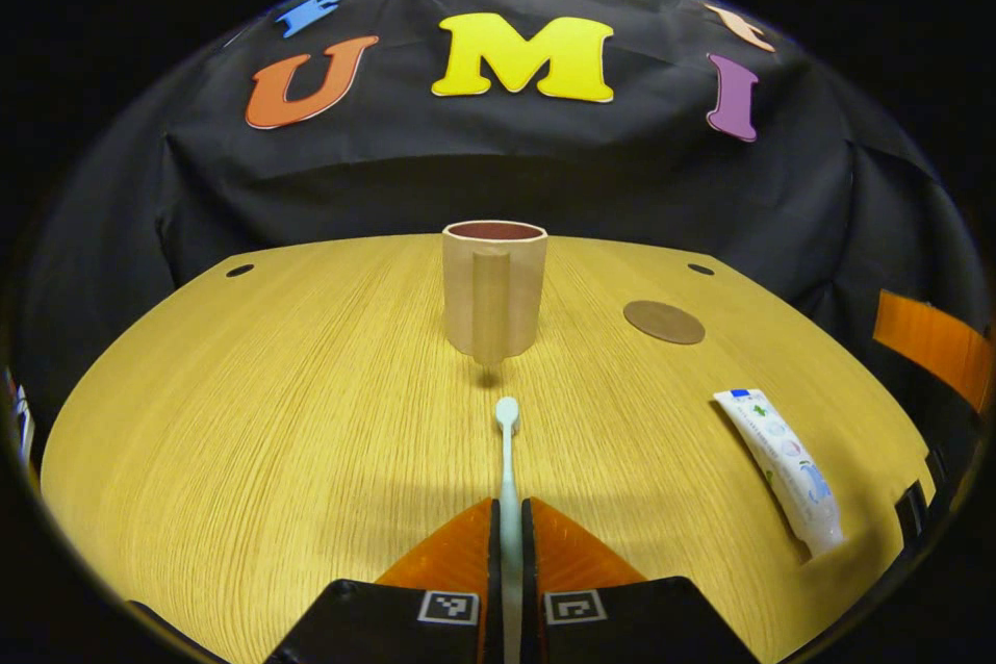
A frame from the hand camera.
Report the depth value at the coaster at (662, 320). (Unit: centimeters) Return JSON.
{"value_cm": 32.6}

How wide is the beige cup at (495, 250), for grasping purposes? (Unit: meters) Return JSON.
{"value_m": 0.069}

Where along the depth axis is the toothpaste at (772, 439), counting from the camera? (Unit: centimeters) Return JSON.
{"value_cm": 17.3}

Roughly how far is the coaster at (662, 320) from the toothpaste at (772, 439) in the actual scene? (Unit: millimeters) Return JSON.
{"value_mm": 193}

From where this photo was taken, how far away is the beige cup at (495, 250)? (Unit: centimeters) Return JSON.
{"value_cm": 18.5}

